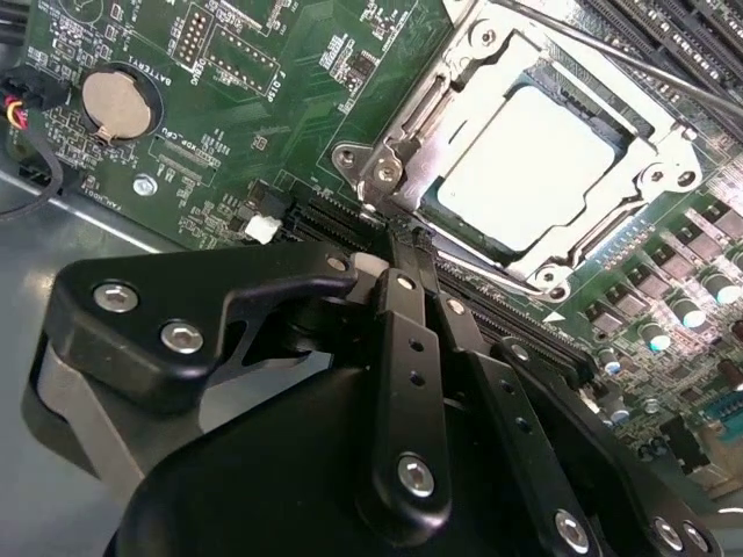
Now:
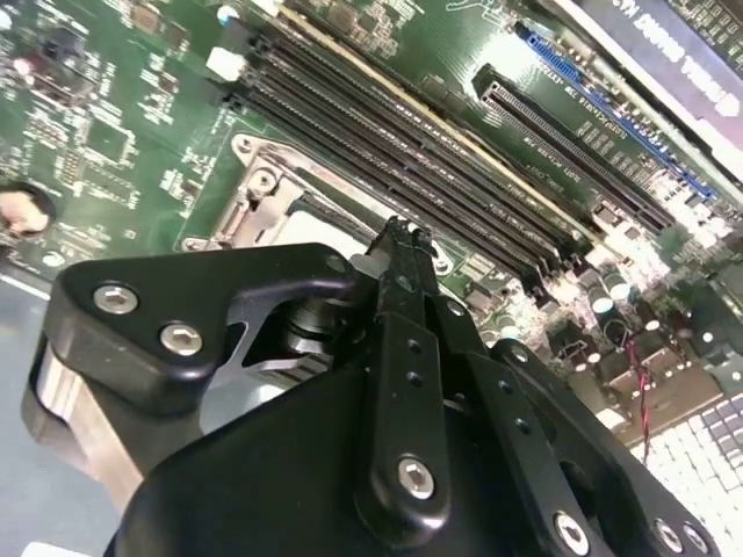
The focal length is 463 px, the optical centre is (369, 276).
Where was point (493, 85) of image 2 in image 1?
out of view
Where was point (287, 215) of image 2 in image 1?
[505, 97]
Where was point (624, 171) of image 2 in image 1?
out of view
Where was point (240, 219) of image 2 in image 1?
[434, 106]
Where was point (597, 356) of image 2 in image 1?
out of view
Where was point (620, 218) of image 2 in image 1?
out of view
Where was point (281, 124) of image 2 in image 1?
out of view
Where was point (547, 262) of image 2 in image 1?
out of view
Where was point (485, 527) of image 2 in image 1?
on the gripper
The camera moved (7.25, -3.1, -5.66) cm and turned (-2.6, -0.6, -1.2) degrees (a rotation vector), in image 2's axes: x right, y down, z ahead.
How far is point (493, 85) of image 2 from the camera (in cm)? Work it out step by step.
Match in image 1: out of view, so can't triangulate
Estimated depth ≈ 14.5 cm
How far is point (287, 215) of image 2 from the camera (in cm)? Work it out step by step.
Match in image 1: (505, 97)
Lens distortion: small
Without the rotation = (505, 97) rotated by (2.6, 0.6, 1.2) degrees = (517, 75)
Shift in x = 517 − 287 = 230 px
Pixels from centre = 517 − 369 = 148 px
Depth = (focal length × move right − pixels from centre × move ahead) ÷ shift = (463 × 7.25 − 148 × (-5.66)) ÷ 230 = (3356.75 − (-837.68)) ÷ 230 = 4194.43 ÷ 230 = 18.2 cm
